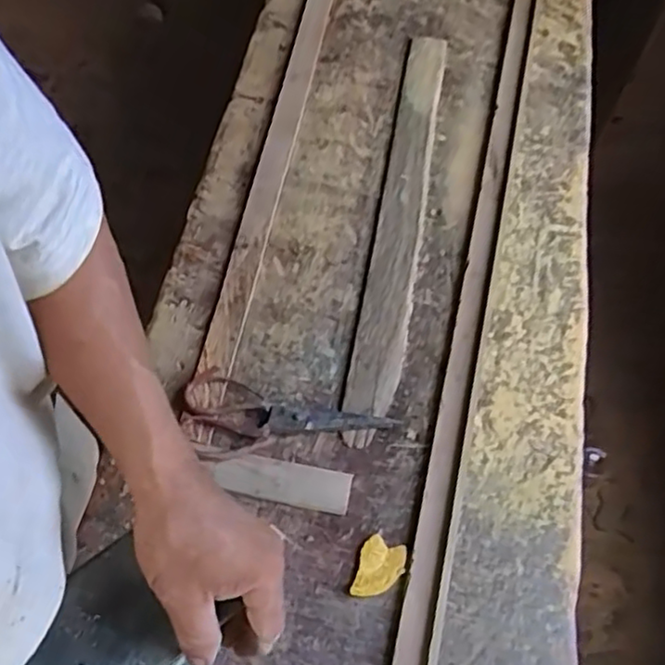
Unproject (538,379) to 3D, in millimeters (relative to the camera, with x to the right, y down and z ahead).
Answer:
(217, 56, 753)

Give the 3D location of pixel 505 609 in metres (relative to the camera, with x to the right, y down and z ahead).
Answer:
(0.156, 0.253, 0.599)

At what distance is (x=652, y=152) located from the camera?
1.743 m

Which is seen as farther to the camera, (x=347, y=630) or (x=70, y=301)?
(x=347, y=630)

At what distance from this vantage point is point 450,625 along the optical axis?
1.913 feet

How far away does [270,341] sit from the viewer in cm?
73.7

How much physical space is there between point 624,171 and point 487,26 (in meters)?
0.843

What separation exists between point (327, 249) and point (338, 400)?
0.661ft

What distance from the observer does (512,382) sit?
74.6 cm

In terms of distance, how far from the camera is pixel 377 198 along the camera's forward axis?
0.874 m

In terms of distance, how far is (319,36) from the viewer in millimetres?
1024

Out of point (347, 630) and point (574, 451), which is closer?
point (347, 630)

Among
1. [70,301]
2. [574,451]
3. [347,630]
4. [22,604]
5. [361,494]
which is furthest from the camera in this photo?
[574,451]

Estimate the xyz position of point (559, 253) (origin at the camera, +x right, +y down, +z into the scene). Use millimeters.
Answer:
(262, -85, 858)

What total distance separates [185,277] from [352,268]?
7.61 inches

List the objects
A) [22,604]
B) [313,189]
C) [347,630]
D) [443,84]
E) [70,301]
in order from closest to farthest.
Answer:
[22,604] → [70,301] → [347,630] → [313,189] → [443,84]

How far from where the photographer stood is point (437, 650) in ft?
1.863

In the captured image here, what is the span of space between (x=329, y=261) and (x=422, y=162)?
0.200m

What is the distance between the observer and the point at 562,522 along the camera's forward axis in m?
0.657

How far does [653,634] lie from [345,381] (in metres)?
0.959

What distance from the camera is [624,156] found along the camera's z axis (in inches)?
71.12

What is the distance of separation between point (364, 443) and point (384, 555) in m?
0.118

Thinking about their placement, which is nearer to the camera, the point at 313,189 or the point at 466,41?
the point at 313,189
